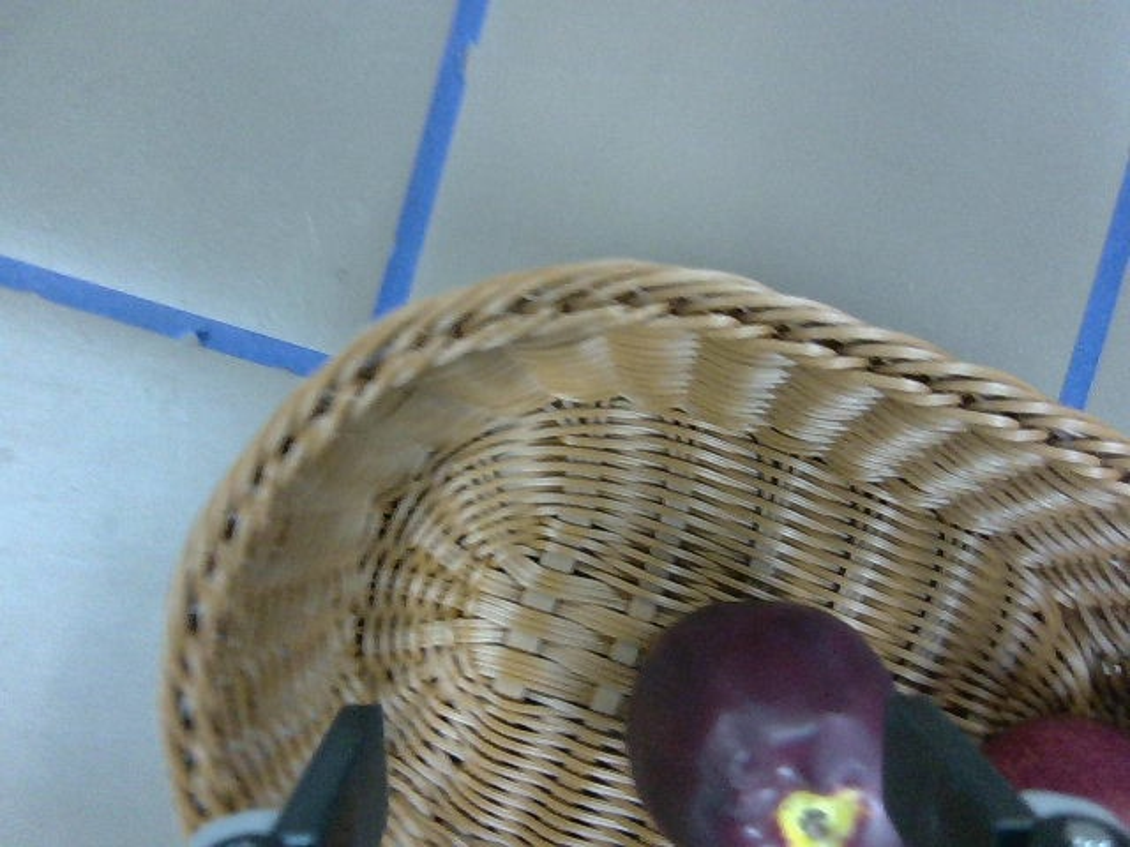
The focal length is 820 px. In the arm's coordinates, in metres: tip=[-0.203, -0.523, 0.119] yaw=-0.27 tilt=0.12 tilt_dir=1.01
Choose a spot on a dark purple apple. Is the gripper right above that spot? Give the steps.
Dark purple apple: at (1065, 754)
Where the gripper would land: (593, 596)
Gap right in the image ≈ 0.135 m
Gap up in the image ≈ -0.043 m
Image right, in the arm's axes = (cos(yaw), sin(yaw)) = (cos(-0.27), sin(-0.27)) = (0.964, -0.267)
Image up, in the arm's axes = (-sin(yaw), cos(yaw)) = (0.267, 0.964)
Move = gap right × image right + gap up × image up = 0.135 × (0.964, -0.267) + (-0.043) × (0.267, 0.964) = (0.119, -0.077) m
Goal = tip + move = (-0.203, -0.523) + (0.119, -0.077) = (-0.084, -0.600) m
Distance to move = √(0.119² + (-0.077)²) = 0.142 m
Lined up (within 0.02 m)? 0.142 ≥ 0.02, so no
